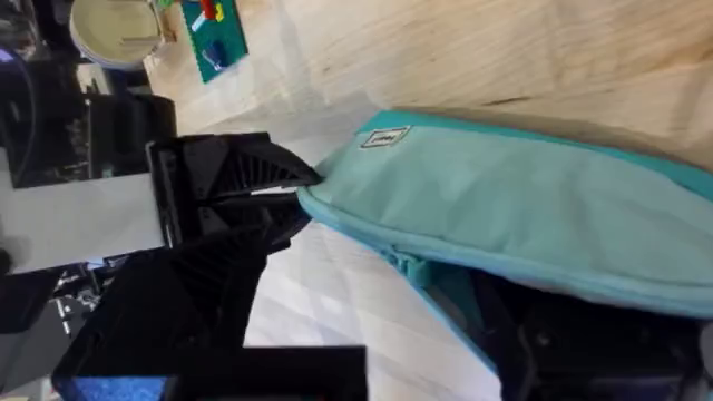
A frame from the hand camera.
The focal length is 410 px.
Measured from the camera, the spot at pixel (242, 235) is 6.6 in away.
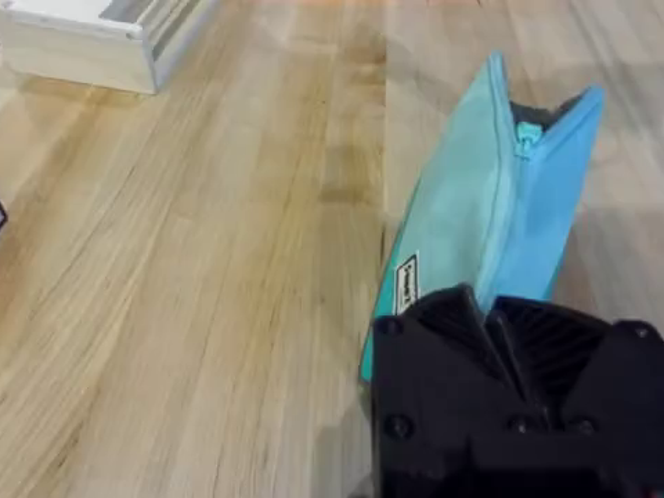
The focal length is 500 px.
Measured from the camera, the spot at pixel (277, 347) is 10.8 in away.
